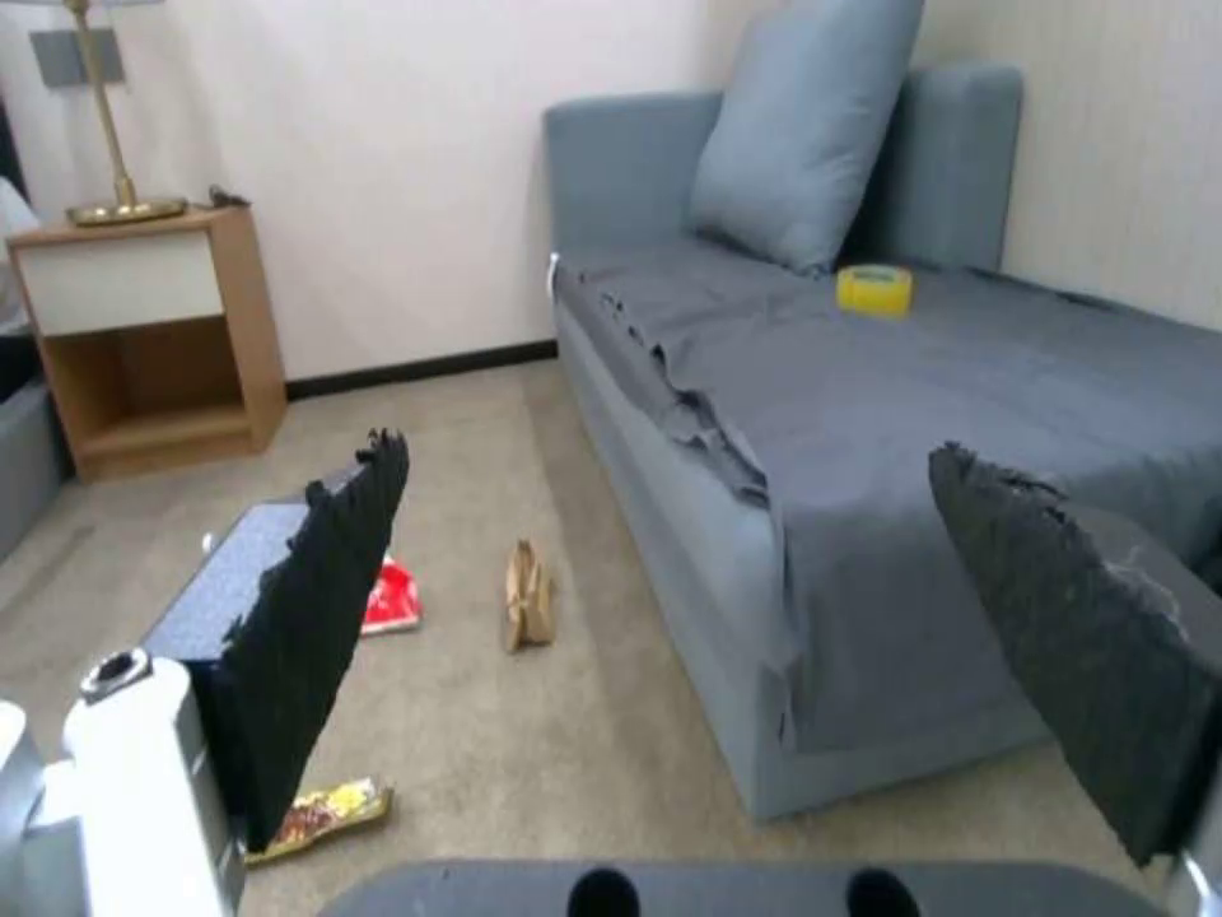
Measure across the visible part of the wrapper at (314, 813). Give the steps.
Actual span ≈ 5.4 cm
Opposite edges: (307, 795), (324, 839)
Span in pixels = √((324 - 307)² + (839 - 795)²) = 47 px
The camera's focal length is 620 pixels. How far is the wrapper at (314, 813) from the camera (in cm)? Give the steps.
Depth = focal length × actual span / span in pixels = 620 × 5.4 / 47 = 71.2 cm
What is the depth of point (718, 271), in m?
1.275
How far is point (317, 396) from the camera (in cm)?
185.9
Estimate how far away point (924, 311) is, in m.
0.992
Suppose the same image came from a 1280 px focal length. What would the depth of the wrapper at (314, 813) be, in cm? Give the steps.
Depth = focal length × actual span / span in pixels = 1280 × 5.4 / 47 = 147.1 cm
